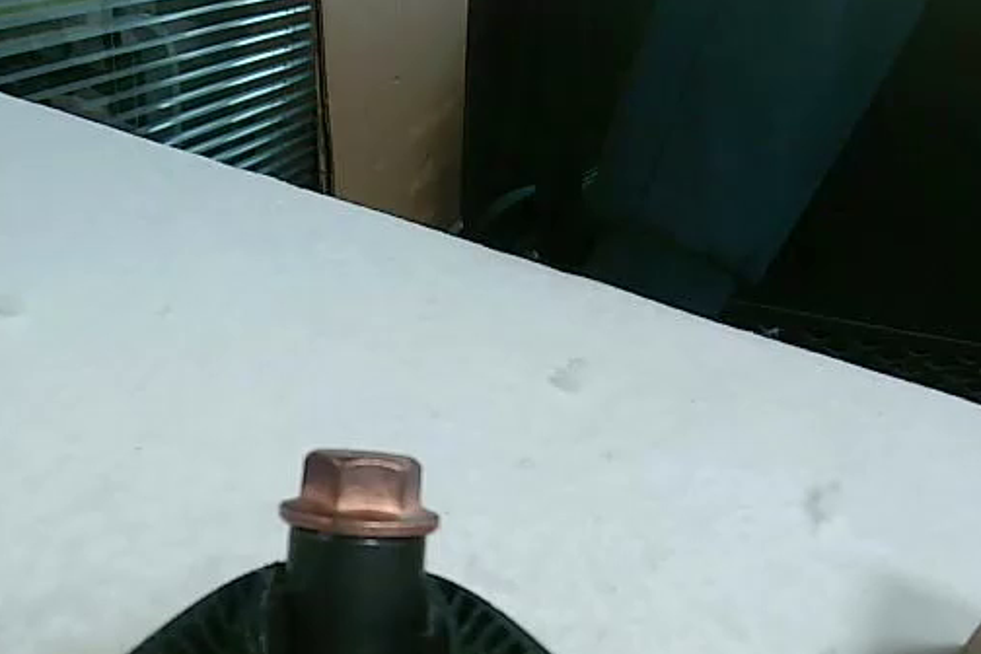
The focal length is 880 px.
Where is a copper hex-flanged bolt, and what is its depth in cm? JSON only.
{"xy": [357, 493], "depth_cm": 11.9}
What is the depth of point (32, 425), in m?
0.323
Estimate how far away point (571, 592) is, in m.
0.279
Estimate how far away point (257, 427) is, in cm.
33.3
